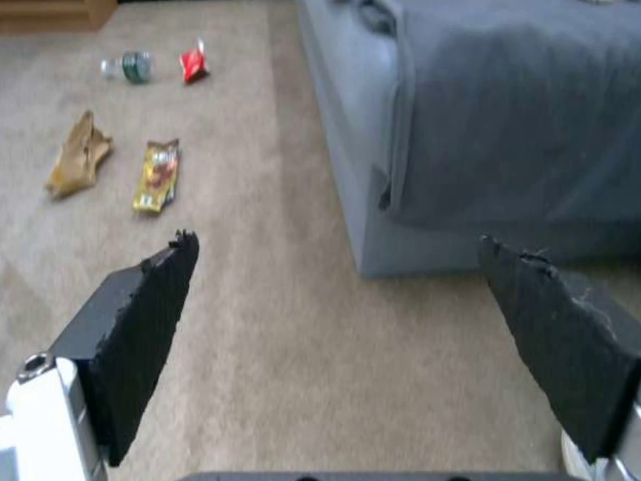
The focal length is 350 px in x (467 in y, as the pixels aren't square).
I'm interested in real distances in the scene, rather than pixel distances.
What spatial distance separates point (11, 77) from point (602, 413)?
5.005ft

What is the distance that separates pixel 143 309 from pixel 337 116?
605mm

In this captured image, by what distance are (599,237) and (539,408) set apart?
0.271 meters

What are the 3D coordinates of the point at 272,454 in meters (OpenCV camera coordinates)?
(-0.058, 0.195, 0.416)

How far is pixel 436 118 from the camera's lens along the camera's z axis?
1.275 ft

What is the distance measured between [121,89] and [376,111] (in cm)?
96.1

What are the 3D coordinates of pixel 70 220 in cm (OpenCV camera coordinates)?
(-49.7, -3.0, 67.6)

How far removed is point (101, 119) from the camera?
935 millimetres

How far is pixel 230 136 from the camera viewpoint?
2.908ft

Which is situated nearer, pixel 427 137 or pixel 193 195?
pixel 427 137

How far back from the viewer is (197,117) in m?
0.949

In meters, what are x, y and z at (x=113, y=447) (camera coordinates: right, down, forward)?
(-0.041, 0.031, 0.068)

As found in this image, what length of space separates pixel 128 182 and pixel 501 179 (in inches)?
28.44

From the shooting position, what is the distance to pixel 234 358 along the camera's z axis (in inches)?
19.51

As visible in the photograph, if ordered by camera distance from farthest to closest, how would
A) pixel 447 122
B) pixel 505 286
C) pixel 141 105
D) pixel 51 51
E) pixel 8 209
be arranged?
pixel 51 51 > pixel 141 105 > pixel 8 209 > pixel 447 122 > pixel 505 286

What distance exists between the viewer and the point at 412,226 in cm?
45.6

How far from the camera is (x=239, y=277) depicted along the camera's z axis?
0.592 metres

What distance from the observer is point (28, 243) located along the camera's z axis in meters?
0.634

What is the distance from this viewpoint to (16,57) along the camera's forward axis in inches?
47.16

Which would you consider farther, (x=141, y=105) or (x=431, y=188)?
(x=141, y=105)

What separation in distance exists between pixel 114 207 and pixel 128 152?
0.565ft

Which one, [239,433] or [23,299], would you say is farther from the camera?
[23,299]

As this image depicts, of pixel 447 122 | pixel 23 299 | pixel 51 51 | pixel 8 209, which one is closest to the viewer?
pixel 447 122
